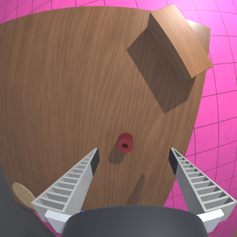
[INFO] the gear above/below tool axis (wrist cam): Up: 0.3 inches.
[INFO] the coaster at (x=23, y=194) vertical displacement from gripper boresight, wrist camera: Down: 7.2 inches.
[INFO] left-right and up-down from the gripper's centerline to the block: Right: 1.8 inches, then up: 4.8 inches.
